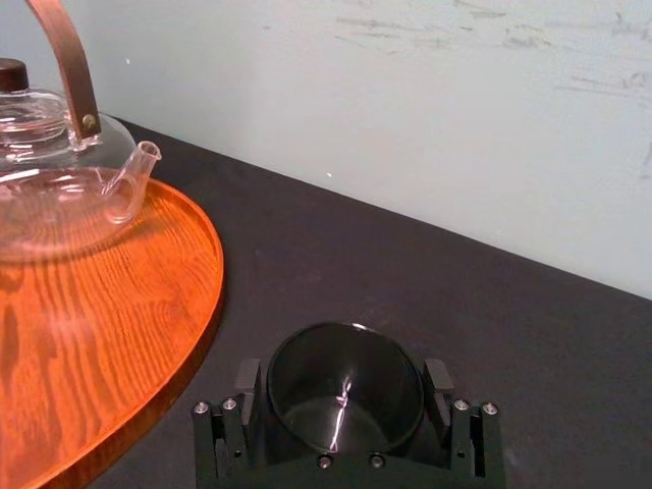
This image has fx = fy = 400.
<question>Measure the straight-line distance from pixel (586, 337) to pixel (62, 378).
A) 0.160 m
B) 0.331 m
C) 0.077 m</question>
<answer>B) 0.331 m</answer>
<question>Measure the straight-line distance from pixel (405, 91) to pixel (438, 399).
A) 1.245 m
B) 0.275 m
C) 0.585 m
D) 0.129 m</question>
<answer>B) 0.275 m</answer>
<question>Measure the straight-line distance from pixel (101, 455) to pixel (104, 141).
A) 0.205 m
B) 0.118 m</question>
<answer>A) 0.205 m</answer>
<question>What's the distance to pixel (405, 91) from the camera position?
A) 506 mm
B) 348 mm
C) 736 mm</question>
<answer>B) 348 mm</answer>
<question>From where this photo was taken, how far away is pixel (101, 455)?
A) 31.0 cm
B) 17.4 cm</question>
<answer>B) 17.4 cm</answer>
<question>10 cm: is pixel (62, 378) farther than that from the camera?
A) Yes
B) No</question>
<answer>A) Yes</answer>
